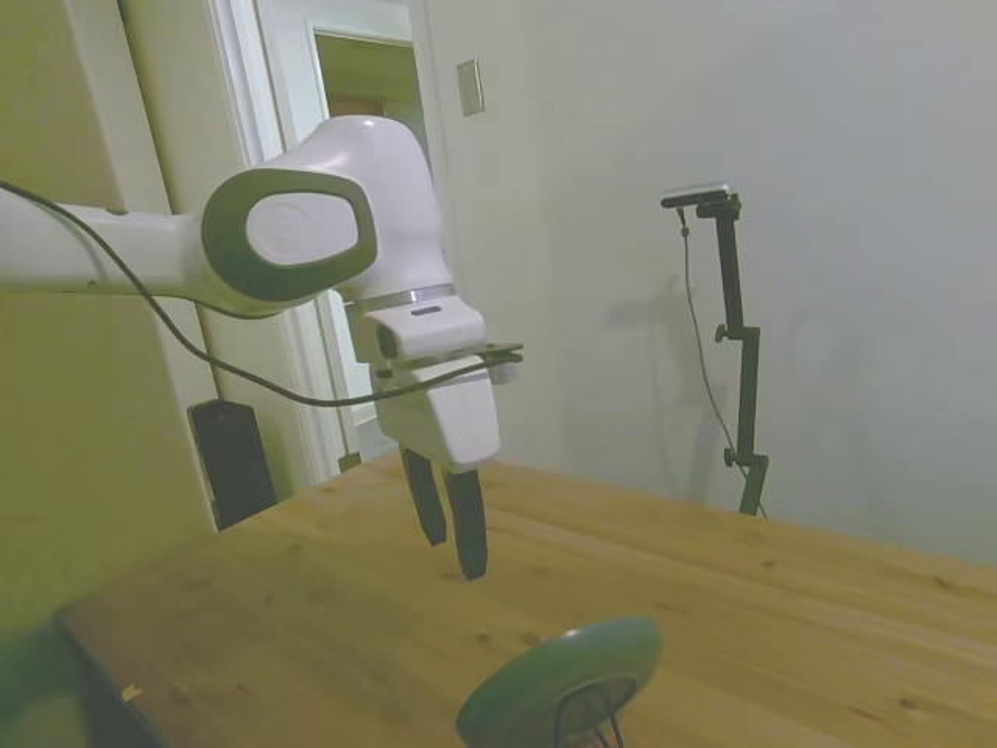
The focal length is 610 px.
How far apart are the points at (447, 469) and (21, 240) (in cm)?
31.7
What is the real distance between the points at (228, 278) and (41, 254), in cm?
13.7
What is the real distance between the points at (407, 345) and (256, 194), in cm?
13.1
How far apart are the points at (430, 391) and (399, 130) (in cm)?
19.6
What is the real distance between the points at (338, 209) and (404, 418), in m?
0.173
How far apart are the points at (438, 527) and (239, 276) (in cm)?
28.1
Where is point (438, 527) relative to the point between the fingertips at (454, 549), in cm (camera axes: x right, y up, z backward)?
-1.7, 0.9, -3.6
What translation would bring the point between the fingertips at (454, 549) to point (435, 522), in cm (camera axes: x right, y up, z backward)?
-1.9, 1.4, -3.4
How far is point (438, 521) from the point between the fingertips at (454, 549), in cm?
4.2
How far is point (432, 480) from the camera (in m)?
0.546
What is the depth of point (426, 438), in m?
0.450
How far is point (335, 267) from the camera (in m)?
0.403
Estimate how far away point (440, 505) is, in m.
0.551
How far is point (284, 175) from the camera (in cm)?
39.1
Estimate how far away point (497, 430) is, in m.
0.416
